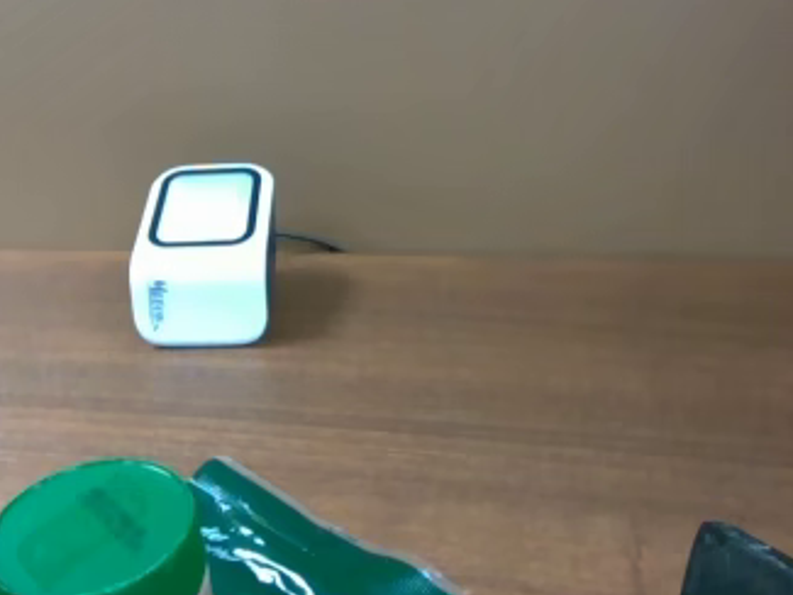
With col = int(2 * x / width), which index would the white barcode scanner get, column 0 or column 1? Column 0.
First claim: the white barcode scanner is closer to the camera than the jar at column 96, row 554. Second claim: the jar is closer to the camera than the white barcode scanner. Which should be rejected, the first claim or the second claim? The first claim.
